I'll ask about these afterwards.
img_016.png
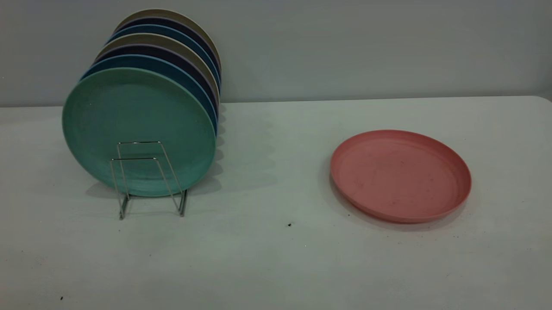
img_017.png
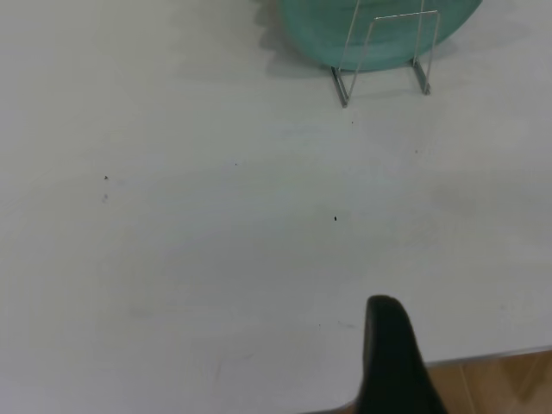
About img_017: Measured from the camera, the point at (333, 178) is 48.5 centimeters away.
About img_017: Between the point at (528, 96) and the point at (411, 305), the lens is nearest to the point at (411, 305).
